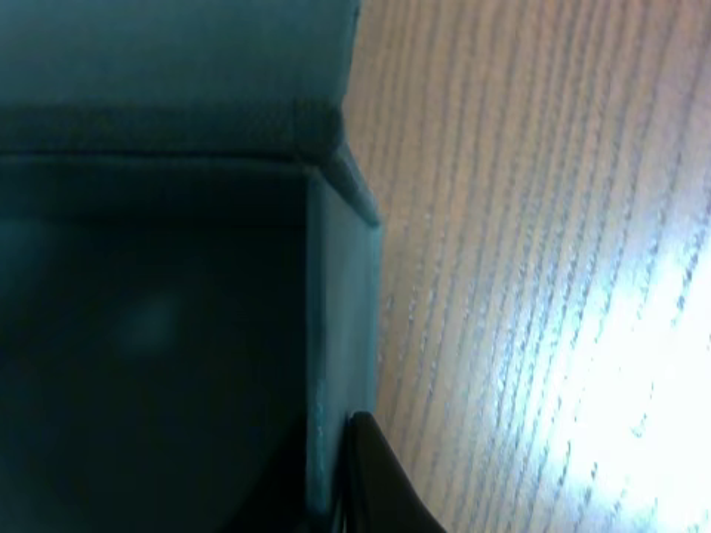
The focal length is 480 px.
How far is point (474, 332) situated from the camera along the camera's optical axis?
0.13 m

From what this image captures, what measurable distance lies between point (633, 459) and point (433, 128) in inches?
4.04

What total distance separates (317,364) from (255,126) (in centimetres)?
3.3

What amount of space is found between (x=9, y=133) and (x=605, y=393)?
0.14 m

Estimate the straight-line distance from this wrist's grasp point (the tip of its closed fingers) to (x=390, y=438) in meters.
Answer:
0.05

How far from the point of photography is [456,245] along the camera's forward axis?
13.5 centimetres

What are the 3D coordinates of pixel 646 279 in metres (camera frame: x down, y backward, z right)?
(0.003, -0.128, 0.075)

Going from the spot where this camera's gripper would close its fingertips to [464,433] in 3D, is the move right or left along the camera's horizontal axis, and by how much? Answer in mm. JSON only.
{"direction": "right", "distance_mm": 36}

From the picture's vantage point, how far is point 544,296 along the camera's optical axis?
13.1 centimetres

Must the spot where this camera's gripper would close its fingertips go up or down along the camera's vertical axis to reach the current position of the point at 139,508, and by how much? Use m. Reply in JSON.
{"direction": "down", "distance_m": 0.040}

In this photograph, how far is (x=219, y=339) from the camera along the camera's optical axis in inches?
5.43

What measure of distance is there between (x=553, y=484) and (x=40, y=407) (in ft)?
0.51

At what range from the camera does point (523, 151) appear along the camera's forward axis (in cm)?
13.3

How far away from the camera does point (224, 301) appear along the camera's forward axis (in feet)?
0.45

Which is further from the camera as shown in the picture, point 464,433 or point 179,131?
point 464,433

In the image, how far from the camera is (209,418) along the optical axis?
139 millimetres

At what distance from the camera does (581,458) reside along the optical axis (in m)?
0.13

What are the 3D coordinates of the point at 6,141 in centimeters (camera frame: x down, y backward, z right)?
(-1.8, -6.4, -4.9)

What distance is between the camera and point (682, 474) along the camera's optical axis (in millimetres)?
126

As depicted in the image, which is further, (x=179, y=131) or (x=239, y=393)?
(x=239, y=393)

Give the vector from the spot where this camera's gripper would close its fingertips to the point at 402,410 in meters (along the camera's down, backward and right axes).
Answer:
(0.007, -0.041, 0.019)

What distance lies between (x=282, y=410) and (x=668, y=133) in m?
0.13

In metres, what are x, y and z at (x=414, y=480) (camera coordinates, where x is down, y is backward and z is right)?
(0.060, -0.135, 0.016)

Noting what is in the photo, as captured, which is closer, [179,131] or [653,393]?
[179,131]

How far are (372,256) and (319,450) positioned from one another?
0.204ft
